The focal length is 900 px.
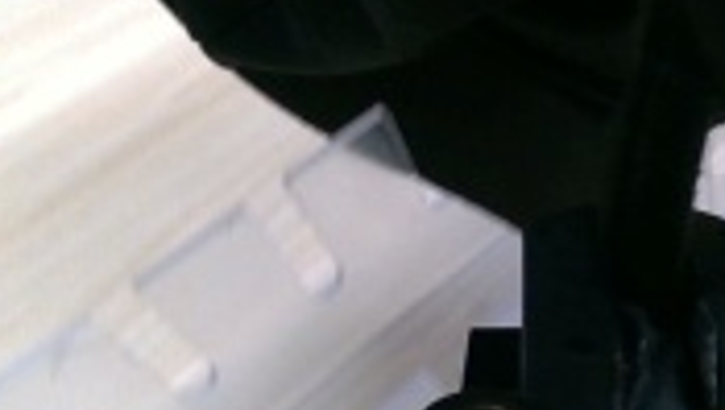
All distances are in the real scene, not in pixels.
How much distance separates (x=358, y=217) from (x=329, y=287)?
0.064ft

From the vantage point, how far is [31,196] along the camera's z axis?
13.63 inches

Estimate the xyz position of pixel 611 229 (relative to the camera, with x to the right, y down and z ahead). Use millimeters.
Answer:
(26, 3, 90)

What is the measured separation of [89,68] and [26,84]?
0.025 m

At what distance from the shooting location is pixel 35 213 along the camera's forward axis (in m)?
0.339

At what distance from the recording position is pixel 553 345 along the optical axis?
0.079 m

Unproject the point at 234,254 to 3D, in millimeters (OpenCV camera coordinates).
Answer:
(-27, 11, 211)

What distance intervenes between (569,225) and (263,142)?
234 millimetres

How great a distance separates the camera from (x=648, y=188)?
84mm

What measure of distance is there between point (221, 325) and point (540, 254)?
0.134m

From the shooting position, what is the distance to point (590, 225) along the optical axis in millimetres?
105

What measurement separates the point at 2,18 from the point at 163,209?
0.161 metres

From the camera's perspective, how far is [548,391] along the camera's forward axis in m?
0.079

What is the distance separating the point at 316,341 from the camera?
0.239m

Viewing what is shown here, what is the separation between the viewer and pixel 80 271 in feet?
1.031

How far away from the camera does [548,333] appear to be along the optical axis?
81mm

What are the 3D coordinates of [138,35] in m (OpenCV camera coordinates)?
(-0.087, -0.069, 0.395)
